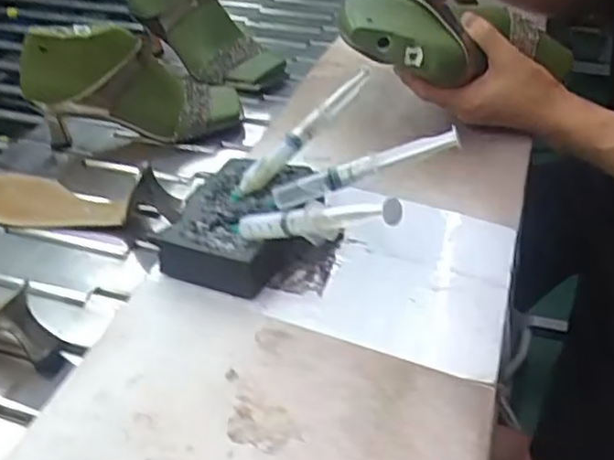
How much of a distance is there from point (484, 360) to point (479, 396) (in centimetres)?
2.9

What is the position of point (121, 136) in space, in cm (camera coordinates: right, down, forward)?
(-20.7, -10.4, 77.3)

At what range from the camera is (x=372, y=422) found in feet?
1.29

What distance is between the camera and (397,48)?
0.61 metres

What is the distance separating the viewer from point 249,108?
2.809 ft

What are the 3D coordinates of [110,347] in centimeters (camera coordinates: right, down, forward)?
(-12.7, 7.6, 44.6)

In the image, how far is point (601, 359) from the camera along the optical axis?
0.76m

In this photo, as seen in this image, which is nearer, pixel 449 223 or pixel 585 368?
pixel 449 223

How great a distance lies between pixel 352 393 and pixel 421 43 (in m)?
0.35

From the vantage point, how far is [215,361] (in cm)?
43.1

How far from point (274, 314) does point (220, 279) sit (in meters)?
0.05

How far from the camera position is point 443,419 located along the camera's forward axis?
400 mm

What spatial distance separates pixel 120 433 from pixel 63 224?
30.3cm

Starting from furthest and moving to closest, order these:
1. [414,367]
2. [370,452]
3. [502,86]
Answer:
[502,86], [414,367], [370,452]

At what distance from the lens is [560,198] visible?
80.9 centimetres

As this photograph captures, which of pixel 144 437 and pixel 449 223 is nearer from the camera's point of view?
pixel 144 437

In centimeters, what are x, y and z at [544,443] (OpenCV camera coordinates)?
(27.2, 24.4, 78.6)

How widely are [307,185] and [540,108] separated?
0.899 ft

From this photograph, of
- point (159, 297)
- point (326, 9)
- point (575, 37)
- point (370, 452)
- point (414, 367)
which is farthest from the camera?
point (326, 9)

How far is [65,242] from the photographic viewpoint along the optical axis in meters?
0.63

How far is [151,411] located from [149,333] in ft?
0.21

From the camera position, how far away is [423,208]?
0.57m
